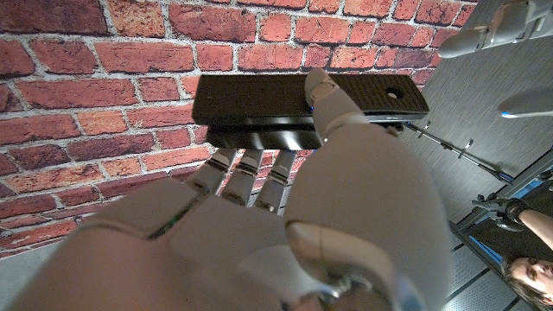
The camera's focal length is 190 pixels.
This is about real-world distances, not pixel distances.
d(pixel [476, 63], pixel [422, 81]): 25.4in.
pixel [359, 17] distance to camera: 22.2in.
which farther pixel [394, 66] or pixel [342, 42]: Pixel [394, 66].
real distance pixel [448, 124] to pixel [394, 66]: 39.6in.
pixel [200, 38] to pixel [359, 17] straight line: 17.9in.
pixel [422, 81] depth: 33.7in.
pixel [200, 38] or pixel [448, 124] farther away: Pixel [448, 124].
